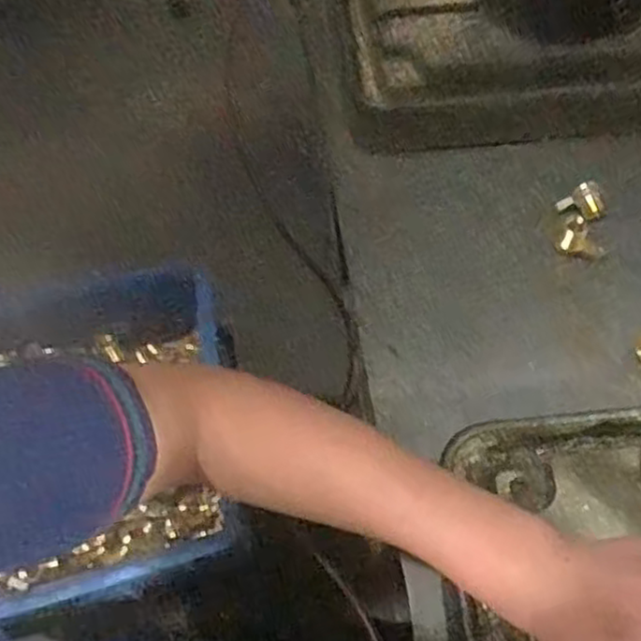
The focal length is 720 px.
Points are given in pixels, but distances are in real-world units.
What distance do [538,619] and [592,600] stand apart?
0.027 m

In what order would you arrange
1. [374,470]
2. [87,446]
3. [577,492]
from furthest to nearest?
1. [577,492]
2. [374,470]
3. [87,446]

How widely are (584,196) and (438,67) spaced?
7.54 inches

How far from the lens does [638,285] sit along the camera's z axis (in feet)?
2.030

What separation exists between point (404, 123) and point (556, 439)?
1.210ft

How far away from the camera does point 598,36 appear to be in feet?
2.189

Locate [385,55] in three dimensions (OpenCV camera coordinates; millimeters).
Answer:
(65, -264, 720)

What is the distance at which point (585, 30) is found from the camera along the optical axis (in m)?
0.666

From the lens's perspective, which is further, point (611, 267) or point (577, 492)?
point (611, 267)

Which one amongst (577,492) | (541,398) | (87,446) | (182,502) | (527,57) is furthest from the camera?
(182,502)

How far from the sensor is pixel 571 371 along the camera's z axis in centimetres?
58.0

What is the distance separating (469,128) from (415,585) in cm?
45.1

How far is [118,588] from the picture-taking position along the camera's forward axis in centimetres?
61.0

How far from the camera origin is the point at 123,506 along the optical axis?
0.338m

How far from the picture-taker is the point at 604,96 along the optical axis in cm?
69.0

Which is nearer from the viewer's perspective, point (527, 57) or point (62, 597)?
point (62, 597)

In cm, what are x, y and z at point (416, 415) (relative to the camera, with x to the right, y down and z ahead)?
(7.9, 7.8, 58.2)

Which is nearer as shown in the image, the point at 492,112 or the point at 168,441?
the point at 168,441

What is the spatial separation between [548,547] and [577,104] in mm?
509

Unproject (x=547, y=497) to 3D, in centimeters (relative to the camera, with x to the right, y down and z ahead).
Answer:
(14.7, 11.5, 45.3)

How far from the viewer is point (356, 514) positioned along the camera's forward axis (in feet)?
1.213

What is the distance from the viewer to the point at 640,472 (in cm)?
44.8
